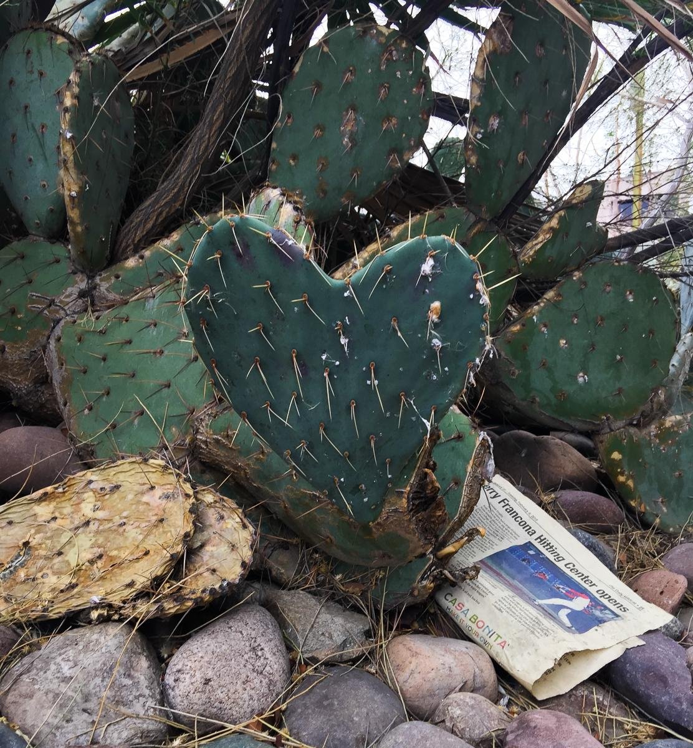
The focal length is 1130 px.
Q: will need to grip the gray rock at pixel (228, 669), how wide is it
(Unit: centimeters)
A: 12.5 cm
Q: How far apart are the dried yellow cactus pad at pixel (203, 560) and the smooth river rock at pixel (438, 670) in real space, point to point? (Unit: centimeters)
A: 25.1 cm
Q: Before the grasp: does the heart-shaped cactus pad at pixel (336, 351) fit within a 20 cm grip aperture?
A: nope
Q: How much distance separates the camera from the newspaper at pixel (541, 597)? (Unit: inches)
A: 48.1 in
